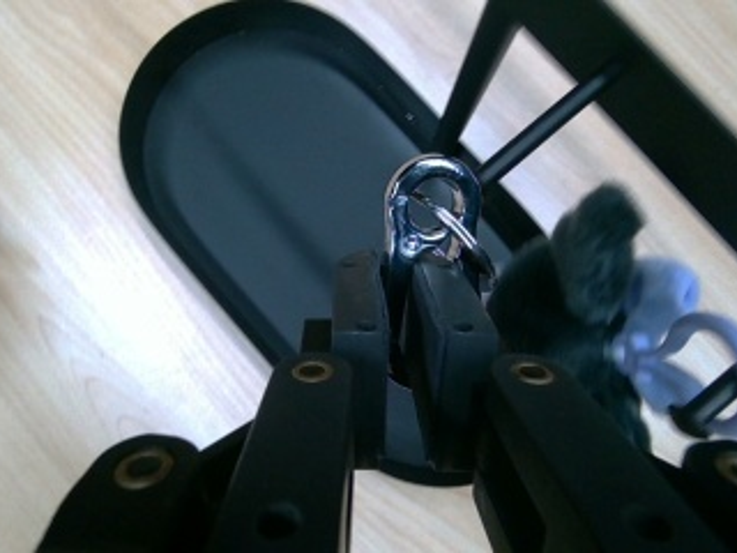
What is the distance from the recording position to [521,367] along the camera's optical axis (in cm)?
7.5

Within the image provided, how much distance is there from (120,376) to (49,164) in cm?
13.4

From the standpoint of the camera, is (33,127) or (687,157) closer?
(687,157)

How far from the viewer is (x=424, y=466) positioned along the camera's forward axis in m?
0.28

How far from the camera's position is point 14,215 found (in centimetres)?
29.0

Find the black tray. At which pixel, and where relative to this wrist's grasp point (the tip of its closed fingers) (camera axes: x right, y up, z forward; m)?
[213, 173], offset (-0.097, 0.067, 0.179)

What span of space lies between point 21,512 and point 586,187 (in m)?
0.38

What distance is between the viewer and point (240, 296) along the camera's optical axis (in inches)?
11.30

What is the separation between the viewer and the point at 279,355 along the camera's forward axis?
285mm

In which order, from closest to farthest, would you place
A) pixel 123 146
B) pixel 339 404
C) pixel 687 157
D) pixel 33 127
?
1. pixel 339 404
2. pixel 687 157
3. pixel 123 146
4. pixel 33 127

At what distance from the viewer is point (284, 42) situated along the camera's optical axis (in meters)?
0.29

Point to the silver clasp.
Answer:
[429,220]

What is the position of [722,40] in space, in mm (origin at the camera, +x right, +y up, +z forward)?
(214, 143, 309)

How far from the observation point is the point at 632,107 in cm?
11.6

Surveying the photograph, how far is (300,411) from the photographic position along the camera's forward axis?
0.210ft

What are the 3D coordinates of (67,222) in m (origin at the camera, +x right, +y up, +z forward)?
(-0.179, 0.032, 0.290)

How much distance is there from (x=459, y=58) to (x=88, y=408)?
30.0 centimetres

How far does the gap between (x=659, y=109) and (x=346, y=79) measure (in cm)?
21.4

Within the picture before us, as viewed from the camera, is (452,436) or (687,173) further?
(687,173)
